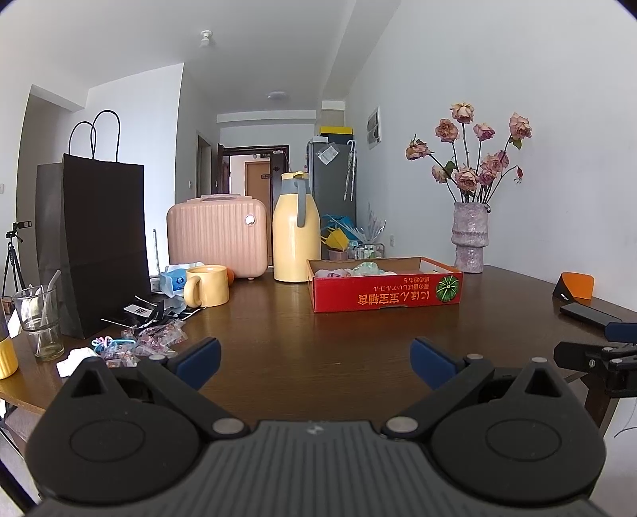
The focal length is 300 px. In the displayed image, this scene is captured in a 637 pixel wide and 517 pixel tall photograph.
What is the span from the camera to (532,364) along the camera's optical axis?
0.074m

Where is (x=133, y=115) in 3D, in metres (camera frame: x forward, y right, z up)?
(2.502, -2.009, 1.639)

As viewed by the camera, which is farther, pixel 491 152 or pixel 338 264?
pixel 491 152

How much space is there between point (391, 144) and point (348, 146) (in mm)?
1222

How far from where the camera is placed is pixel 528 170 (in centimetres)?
81.0

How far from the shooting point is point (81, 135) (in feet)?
7.935

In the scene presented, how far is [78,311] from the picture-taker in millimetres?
383

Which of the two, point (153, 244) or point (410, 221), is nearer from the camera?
point (410, 221)

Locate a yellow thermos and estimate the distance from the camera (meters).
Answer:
(297, 235), 0.807 meters

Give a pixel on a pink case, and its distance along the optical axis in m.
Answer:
[217, 237], 0.819 m

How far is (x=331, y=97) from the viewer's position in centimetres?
366.8

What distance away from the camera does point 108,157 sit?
253.4 cm

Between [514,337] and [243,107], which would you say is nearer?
[514,337]

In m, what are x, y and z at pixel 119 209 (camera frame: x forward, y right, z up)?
(0.510, -0.407, 0.115)

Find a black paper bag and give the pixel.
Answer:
(102, 247)

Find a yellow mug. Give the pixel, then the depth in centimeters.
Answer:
[207, 286], 60.2 centimeters

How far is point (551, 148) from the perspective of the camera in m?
0.677

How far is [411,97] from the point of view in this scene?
169.2 cm

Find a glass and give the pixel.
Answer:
[38,322]

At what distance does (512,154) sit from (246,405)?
1149mm

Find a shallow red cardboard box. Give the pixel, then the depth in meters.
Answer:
(384,292), 0.578 meters

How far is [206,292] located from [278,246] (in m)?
0.285

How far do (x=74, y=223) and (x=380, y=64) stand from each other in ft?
8.764
